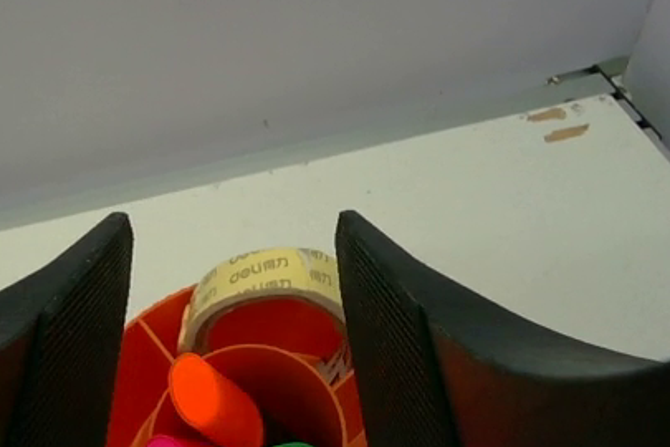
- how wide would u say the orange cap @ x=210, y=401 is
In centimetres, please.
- 1.9 centimetres
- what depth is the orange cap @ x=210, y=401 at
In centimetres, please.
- 19.4 centimetres
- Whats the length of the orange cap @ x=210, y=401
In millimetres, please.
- 35 millimetres
